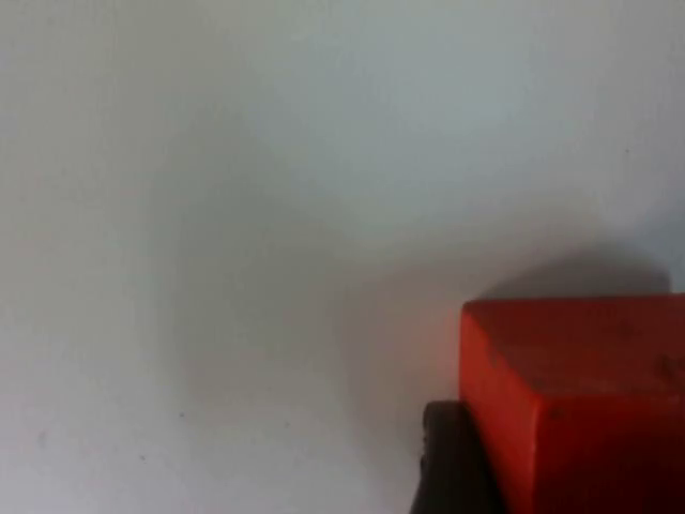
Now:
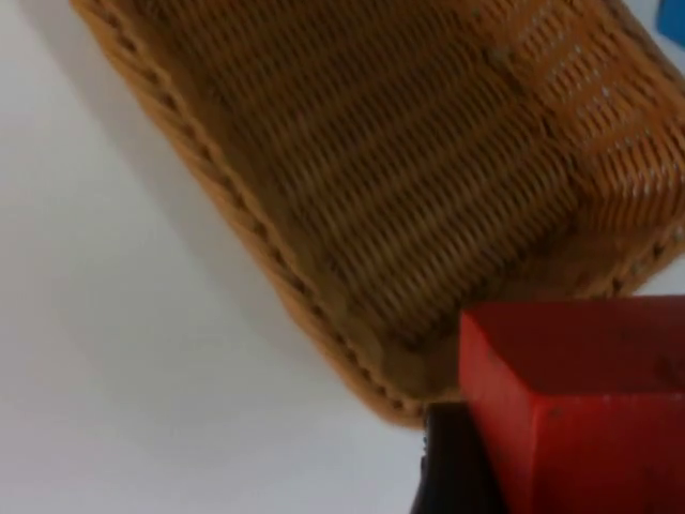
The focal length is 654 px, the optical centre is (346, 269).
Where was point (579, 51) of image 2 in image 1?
out of view
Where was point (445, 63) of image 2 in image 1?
out of view
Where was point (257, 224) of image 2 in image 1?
out of view
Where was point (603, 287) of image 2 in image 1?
out of view
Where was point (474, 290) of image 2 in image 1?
out of view
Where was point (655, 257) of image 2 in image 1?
out of view
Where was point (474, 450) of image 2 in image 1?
on the gripper
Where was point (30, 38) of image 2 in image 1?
out of view
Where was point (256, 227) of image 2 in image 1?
out of view
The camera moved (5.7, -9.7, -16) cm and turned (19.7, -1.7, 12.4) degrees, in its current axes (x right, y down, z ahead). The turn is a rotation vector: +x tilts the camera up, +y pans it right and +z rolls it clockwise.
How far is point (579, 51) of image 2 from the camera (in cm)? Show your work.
Same point in image 1: out of view, so can't triangulate
Estimated depth ≈ 30.2 cm
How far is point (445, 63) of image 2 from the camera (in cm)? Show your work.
Same point in image 1: out of view, so can't triangulate
Estimated depth ≈ 32.9 cm
